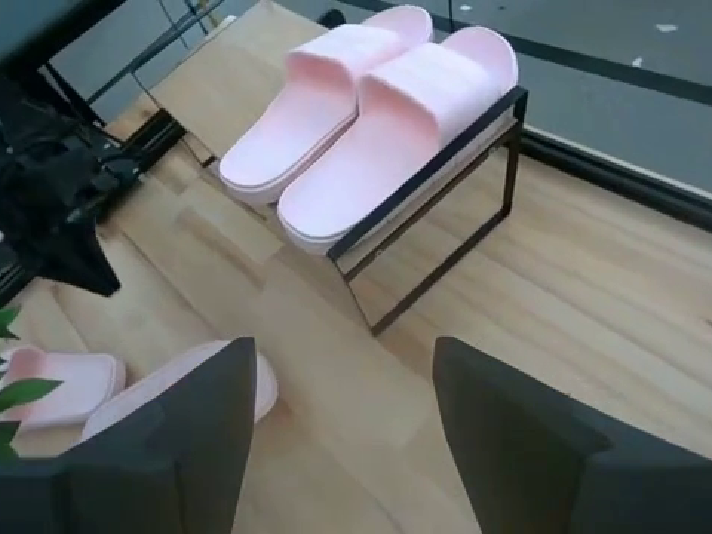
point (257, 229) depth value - 625 mm
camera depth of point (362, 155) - 398 mm
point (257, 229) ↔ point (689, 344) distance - 468 mm
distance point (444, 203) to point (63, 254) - 405 mm
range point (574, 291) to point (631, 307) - 47 mm
